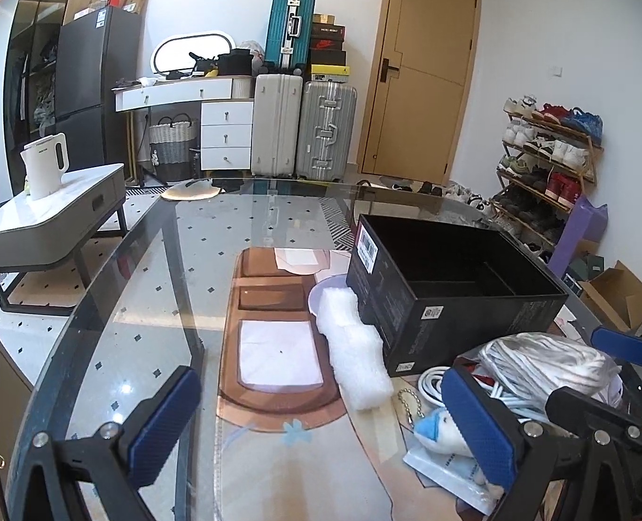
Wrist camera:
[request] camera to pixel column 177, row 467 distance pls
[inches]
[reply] 4.5 inches.
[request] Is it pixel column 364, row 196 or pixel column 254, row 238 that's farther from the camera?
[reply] Pixel column 364, row 196.
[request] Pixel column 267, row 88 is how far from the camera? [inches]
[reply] 61.4 inches.
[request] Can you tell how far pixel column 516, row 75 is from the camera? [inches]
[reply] 58.2 inches.
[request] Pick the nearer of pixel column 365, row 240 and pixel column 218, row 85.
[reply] Pixel column 365, row 240.
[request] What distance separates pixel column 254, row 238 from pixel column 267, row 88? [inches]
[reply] 64.1 inches.
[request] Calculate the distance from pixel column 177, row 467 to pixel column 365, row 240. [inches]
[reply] 8.1 inches.
